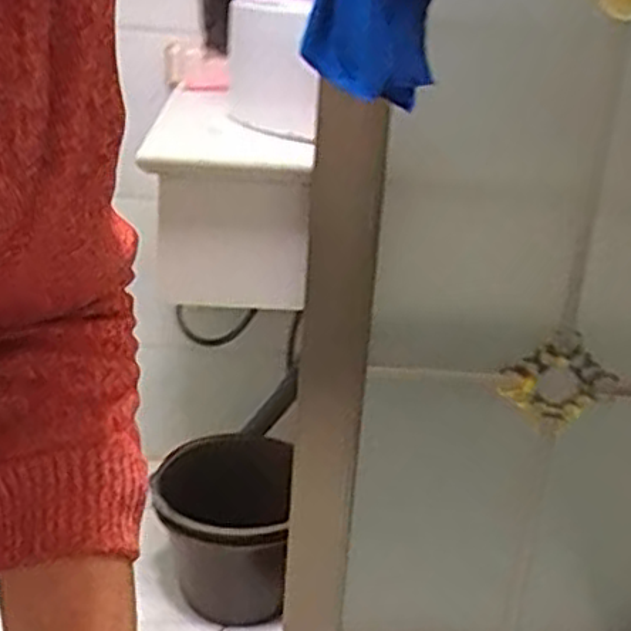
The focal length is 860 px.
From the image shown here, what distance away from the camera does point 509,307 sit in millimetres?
1215

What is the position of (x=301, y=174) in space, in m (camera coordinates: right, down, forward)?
(-0.015, -0.156, 0.945)

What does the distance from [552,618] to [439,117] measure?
76.5 centimetres

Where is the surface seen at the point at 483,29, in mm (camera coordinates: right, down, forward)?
(216, -368, 1102)

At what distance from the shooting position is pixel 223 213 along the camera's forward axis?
93.1 centimetres

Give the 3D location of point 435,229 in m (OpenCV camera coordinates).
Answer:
(0.173, -0.124, 1.243)

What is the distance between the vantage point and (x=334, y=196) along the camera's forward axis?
92.7 centimetres

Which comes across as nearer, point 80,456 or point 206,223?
point 80,456

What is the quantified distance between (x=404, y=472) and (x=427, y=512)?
0.234 ft

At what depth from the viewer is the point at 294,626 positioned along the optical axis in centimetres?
117.6

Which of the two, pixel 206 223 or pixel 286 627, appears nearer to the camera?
pixel 206 223

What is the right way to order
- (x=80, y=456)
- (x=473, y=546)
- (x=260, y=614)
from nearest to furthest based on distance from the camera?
1. (x=80, y=456)
2. (x=260, y=614)
3. (x=473, y=546)

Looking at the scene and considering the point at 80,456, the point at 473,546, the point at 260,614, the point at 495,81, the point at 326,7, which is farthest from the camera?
the point at 473,546

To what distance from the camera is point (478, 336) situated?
1.25 metres

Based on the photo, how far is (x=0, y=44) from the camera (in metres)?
0.21

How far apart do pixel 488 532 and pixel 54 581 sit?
106.9 cm

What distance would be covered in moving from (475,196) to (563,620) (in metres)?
0.66

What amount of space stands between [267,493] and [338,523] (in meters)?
0.31

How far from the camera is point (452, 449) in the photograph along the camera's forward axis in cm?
131.8

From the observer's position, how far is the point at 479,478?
1.30 metres

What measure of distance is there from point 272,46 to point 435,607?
92.1 centimetres

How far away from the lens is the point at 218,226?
93.3cm

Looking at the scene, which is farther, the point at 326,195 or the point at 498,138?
the point at 498,138
